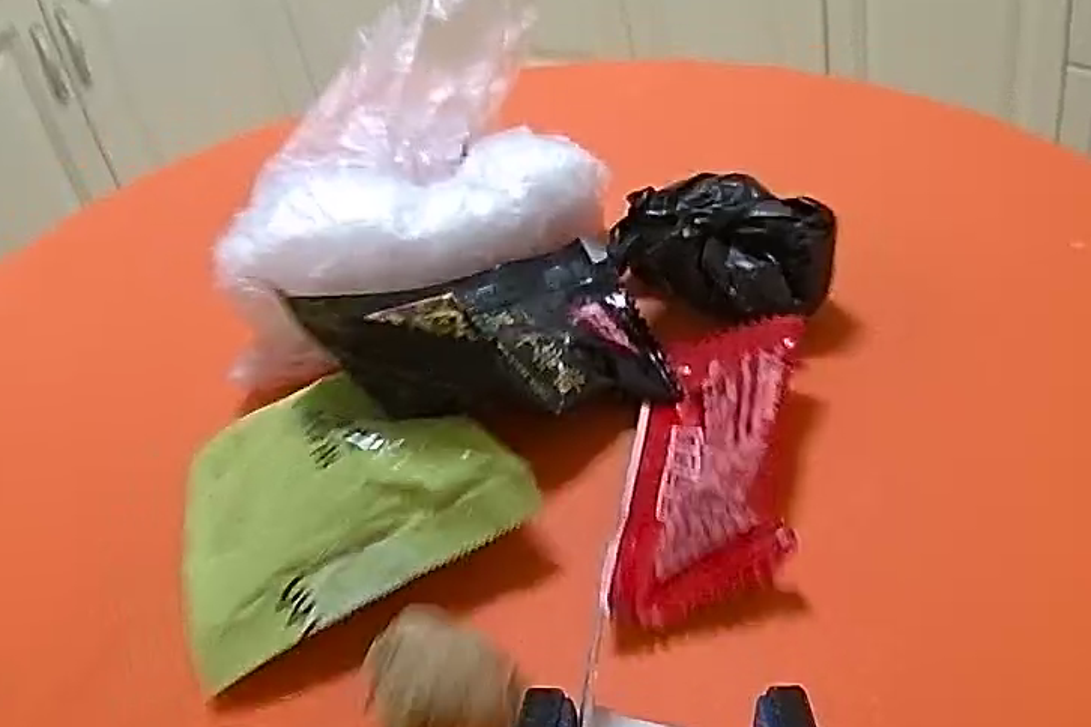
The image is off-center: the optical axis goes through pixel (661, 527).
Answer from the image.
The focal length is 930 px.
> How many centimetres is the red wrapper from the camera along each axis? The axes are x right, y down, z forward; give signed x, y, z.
(1.0, 0.0, 17.1)
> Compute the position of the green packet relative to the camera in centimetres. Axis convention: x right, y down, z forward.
(-6.0, 0.8, 16.6)
